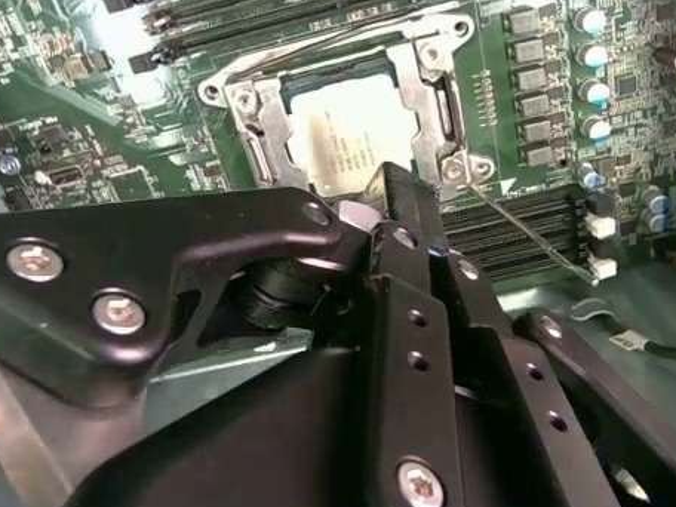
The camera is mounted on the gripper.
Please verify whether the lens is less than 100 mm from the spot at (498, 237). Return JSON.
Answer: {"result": false}
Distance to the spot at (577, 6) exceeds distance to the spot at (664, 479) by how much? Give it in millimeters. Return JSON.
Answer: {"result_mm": 114}
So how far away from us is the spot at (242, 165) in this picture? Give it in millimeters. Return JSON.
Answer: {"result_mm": 238}
